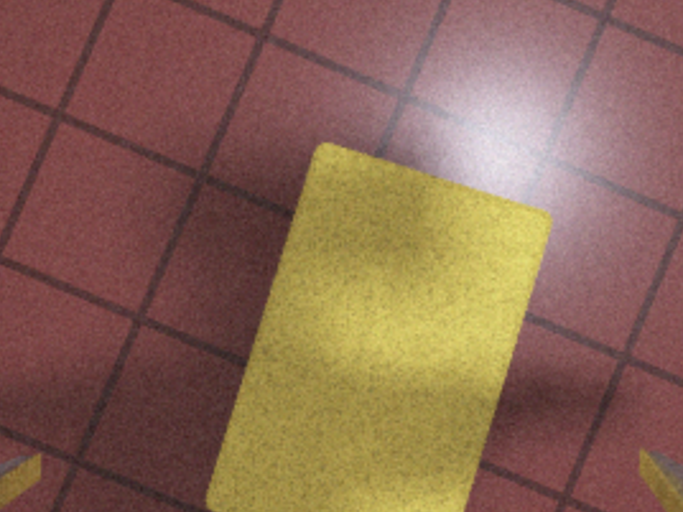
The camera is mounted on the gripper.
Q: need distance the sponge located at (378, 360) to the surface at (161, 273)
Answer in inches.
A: A string stretched from the sponge located at (378, 360) to the surface at (161, 273) would measure 3.1 inches.
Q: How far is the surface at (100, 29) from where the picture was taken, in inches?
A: The camera sees the surface at (100, 29) at a depth of 9.3 inches.
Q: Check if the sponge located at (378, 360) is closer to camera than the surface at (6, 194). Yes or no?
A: Yes.
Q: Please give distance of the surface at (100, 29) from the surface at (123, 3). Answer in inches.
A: The 3D distance between the surface at (100, 29) and the surface at (123, 3) comes to 0.4 inches.
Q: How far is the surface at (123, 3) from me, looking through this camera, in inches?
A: From where the picture was taken, the surface at (123, 3) is about 9.3 inches away.
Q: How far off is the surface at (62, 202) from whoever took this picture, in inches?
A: From the lens, the surface at (62, 202) is about 9.6 inches away.
